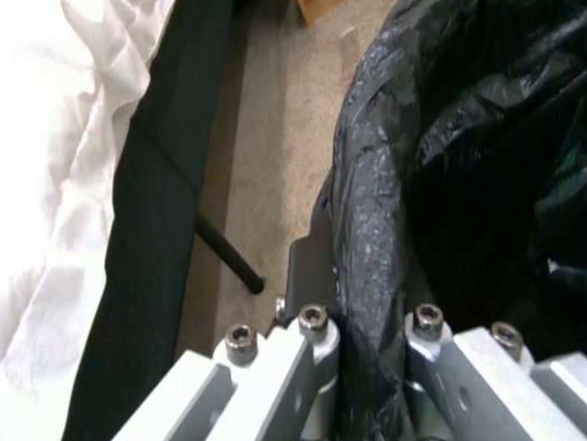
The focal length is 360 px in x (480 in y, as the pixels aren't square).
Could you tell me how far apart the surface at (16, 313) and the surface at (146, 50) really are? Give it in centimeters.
approximately 29.4 centimeters

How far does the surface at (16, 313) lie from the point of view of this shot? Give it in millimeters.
approximately 230 millimeters

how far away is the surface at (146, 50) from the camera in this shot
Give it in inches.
approximately 17.7 inches

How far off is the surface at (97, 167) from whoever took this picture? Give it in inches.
approximately 13.1 inches

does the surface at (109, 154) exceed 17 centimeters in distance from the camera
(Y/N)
Y

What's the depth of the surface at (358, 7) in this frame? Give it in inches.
approximately 37.3 inches

